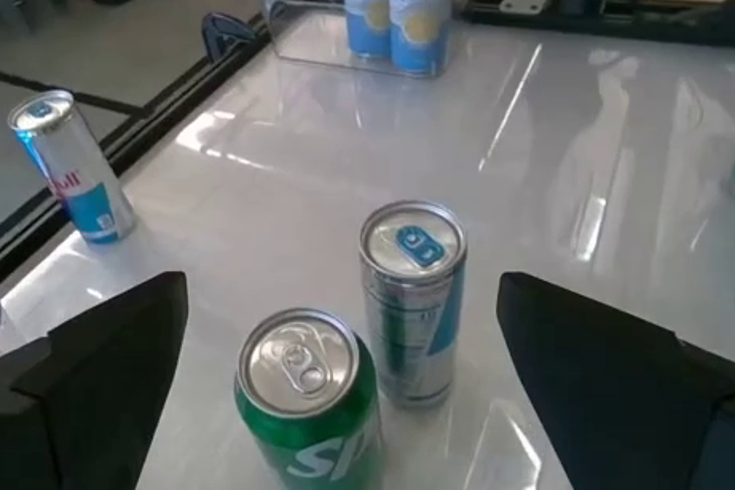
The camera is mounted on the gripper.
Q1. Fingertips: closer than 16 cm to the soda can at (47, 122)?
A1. no

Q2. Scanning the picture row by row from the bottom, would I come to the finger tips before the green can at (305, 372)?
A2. no

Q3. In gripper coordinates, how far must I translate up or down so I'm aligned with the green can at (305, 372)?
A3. 8.7 cm down

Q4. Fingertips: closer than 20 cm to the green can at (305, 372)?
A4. yes

